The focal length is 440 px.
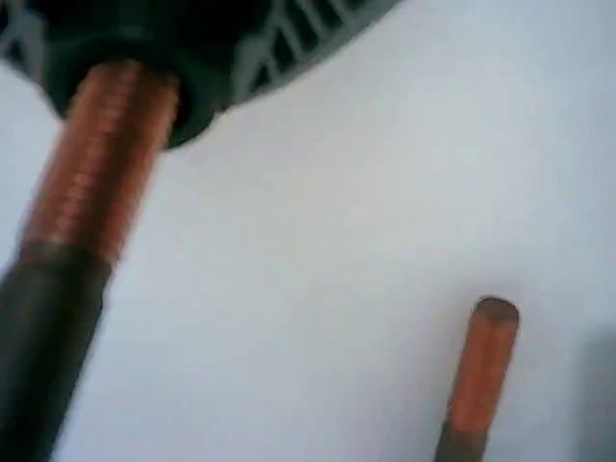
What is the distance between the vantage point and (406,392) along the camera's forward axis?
20.1 centimetres

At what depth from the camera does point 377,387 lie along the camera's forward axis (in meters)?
0.200

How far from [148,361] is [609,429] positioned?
216mm

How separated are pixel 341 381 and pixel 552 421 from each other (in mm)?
101

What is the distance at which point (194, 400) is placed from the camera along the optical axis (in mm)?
183

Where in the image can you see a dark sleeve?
(146,46)

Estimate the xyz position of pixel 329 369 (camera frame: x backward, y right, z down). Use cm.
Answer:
(-20.2, 1.3, 6.7)

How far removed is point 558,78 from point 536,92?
0.051ft

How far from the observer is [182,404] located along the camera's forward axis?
18.2 centimetres

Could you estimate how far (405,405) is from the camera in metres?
0.197

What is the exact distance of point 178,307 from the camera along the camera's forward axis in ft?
0.659

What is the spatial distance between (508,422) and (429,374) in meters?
0.040

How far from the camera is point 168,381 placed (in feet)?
0.608

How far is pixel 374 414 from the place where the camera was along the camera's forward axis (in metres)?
0.193

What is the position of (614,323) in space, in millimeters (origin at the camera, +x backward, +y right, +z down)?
(-236, 169, 54)
